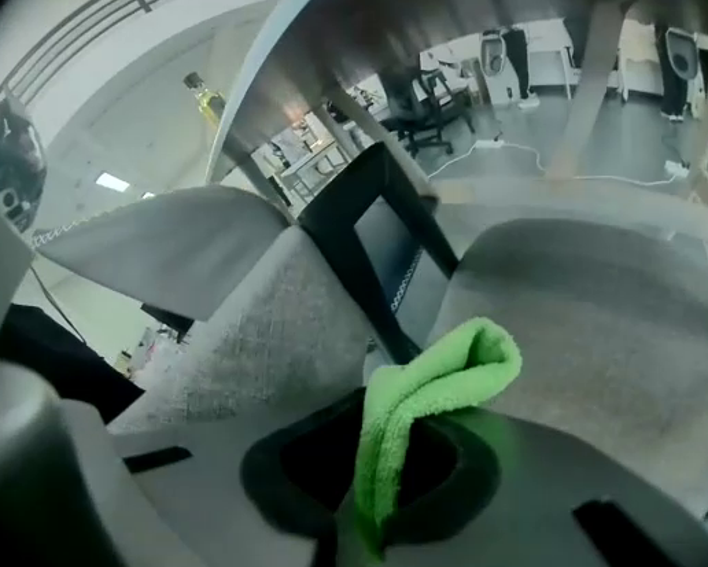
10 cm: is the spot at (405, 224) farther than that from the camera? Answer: Yes.
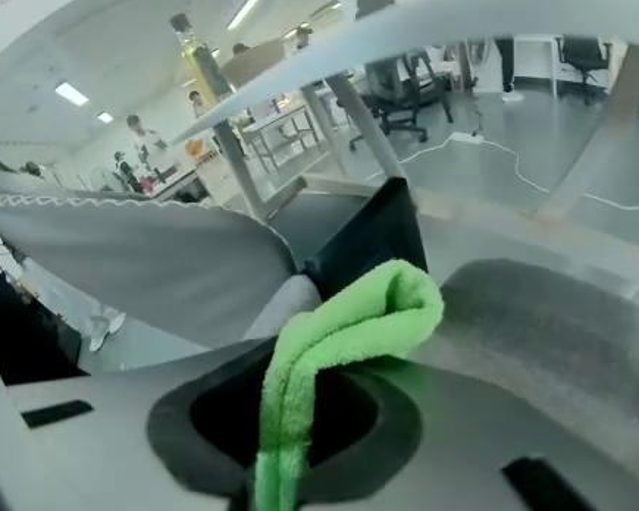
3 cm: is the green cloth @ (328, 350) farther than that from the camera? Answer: Yes.
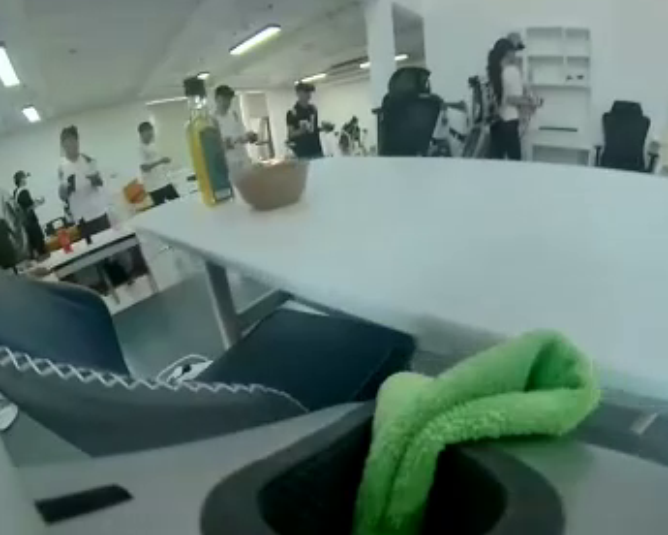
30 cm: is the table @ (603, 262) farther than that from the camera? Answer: No.
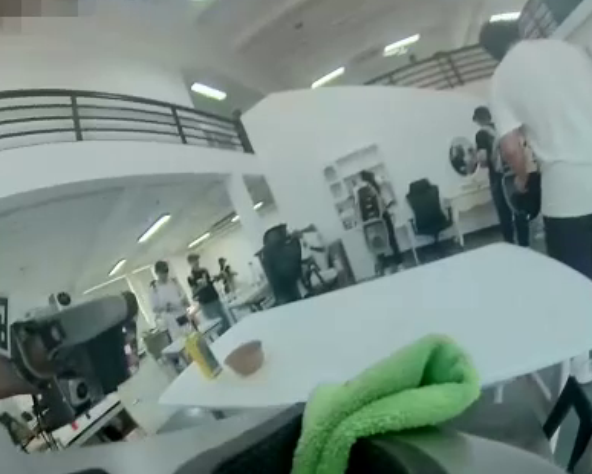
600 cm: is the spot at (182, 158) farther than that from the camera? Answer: No.
